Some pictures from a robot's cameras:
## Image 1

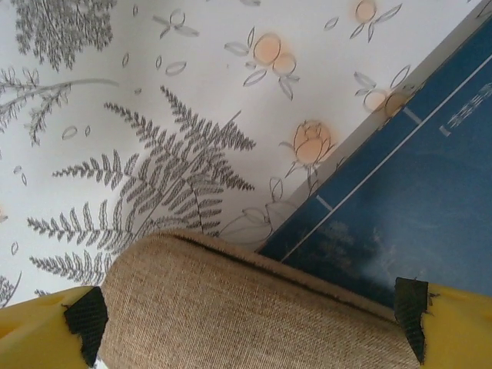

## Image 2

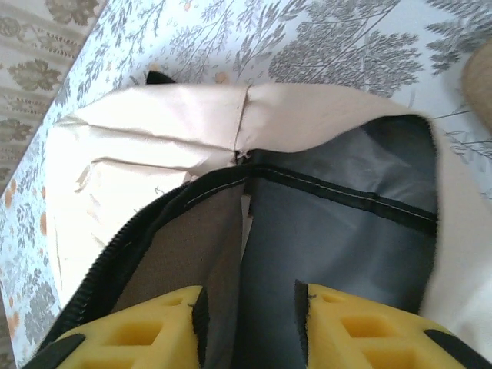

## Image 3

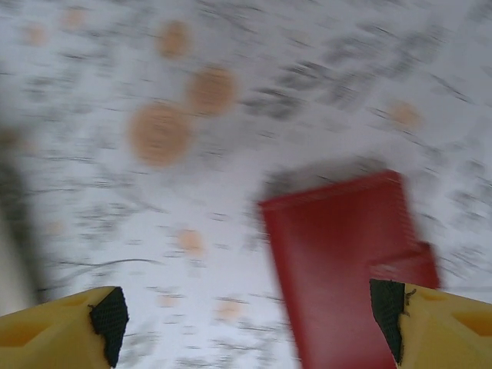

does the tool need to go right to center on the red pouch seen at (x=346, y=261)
Yes
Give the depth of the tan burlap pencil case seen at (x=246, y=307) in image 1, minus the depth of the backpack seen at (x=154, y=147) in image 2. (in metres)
-0.144 m
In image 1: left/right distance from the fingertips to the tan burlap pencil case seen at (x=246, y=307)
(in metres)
Left 0.002 m
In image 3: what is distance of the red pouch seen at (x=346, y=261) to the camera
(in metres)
Roughly 0.150 m
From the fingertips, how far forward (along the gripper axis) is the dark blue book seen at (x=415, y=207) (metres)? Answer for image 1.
Roughly 0.037 m
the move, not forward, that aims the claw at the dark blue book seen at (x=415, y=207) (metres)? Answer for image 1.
Right 0.068 m; up 0.011 m
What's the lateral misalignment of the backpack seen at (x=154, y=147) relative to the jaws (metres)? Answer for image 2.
Left 0.076 m
